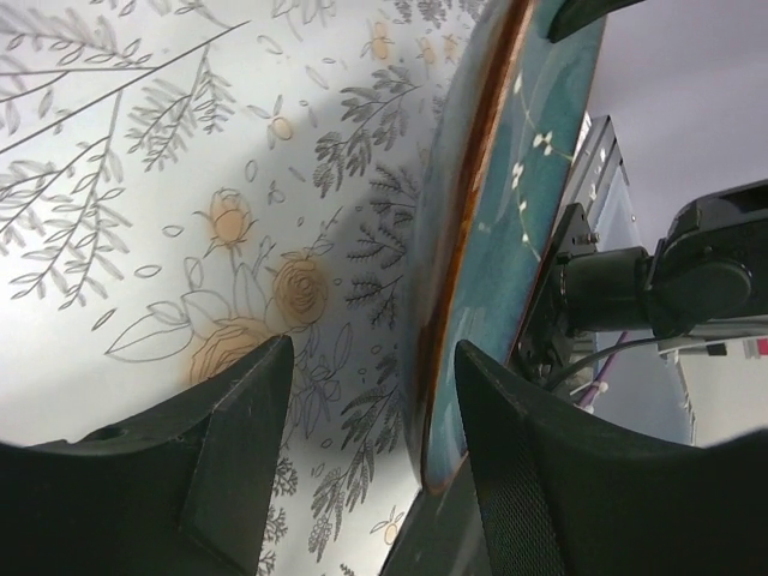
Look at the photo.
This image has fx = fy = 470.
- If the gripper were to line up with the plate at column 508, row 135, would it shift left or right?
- right
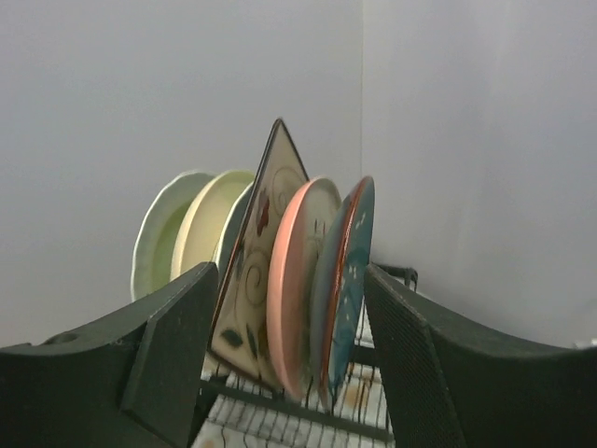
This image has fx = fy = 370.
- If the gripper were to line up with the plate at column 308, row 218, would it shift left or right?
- right
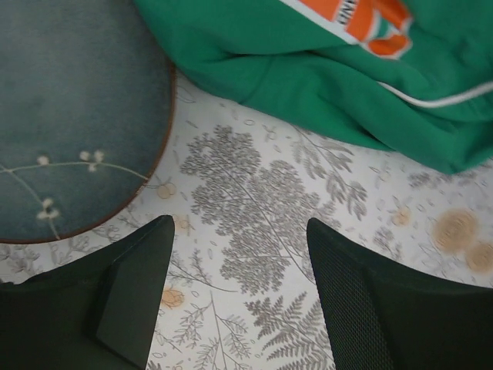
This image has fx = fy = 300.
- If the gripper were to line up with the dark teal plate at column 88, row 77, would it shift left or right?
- left
